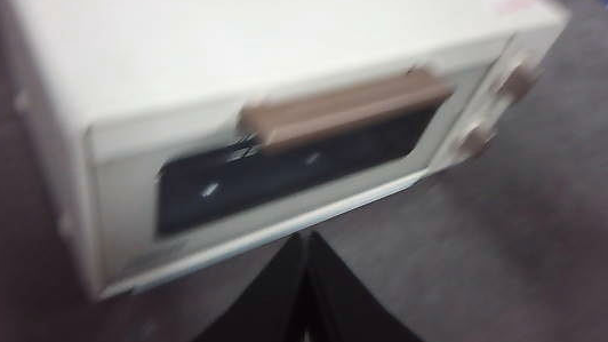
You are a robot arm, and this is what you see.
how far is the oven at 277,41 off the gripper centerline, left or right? Maybe 1.7 centimeters left.
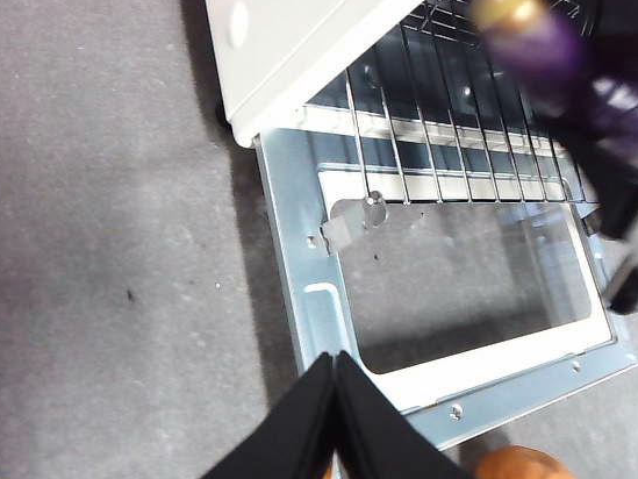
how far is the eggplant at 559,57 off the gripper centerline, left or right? Maybe 10.9 centimeters right.
